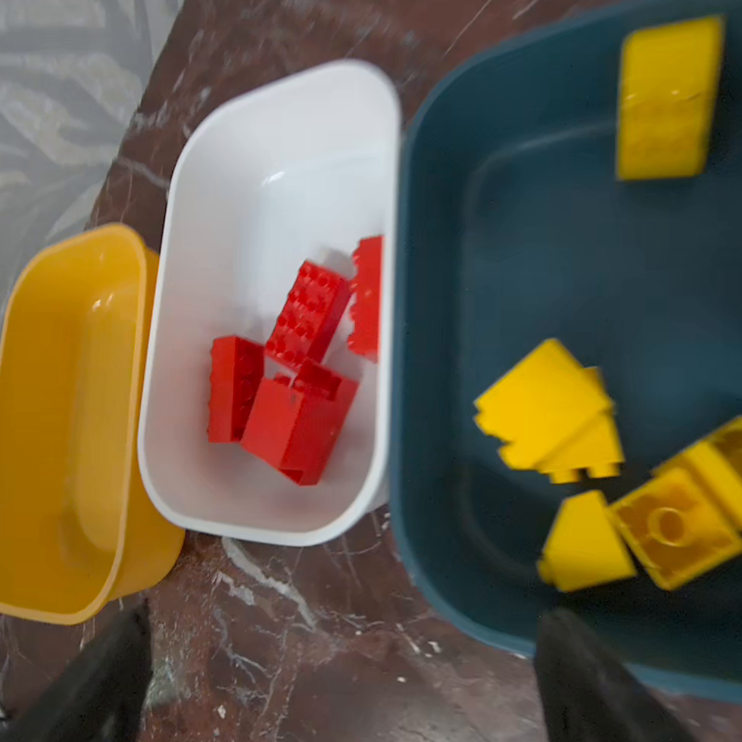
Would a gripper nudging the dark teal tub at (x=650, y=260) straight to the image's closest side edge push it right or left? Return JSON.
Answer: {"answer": "right"}
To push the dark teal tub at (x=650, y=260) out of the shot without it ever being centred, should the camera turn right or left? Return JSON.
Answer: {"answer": "left"}
